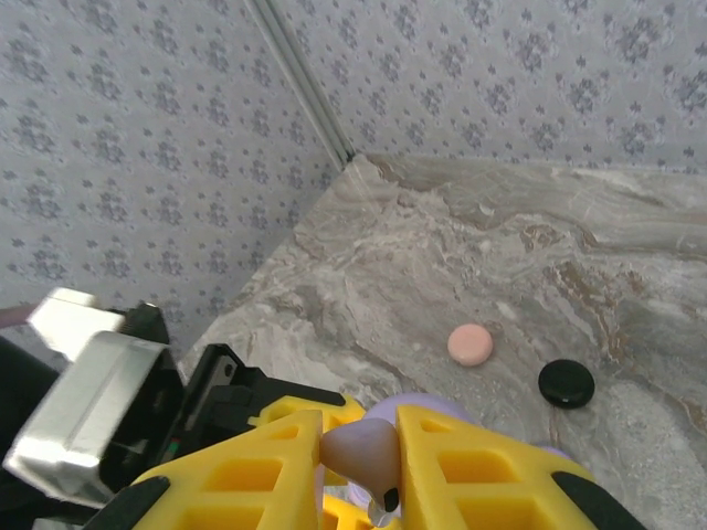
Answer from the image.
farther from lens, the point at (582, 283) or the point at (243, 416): The point at (582, 283).
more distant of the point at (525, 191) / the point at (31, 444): The point at (525, 191).
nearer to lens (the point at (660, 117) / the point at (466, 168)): The point at (660, 117).
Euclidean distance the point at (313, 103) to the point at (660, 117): 575 millimetres.
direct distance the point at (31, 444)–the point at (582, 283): 510 millimetres.
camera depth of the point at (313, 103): 844 millimetres.
